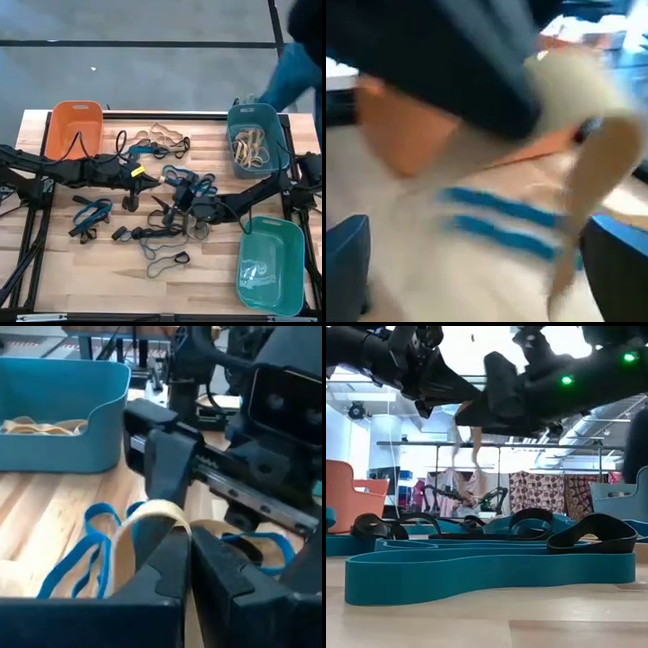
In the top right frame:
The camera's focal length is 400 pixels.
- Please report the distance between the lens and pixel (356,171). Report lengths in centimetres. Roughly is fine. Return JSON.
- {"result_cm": 40}
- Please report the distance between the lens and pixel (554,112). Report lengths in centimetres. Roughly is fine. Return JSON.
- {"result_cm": 8}
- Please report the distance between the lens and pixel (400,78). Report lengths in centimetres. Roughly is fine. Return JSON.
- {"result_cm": 9}
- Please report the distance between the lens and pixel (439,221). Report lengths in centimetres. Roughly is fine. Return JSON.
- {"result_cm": 35}
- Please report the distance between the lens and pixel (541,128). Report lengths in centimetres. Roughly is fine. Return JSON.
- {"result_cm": 9}
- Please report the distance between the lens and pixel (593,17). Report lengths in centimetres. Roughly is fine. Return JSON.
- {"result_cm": 308}
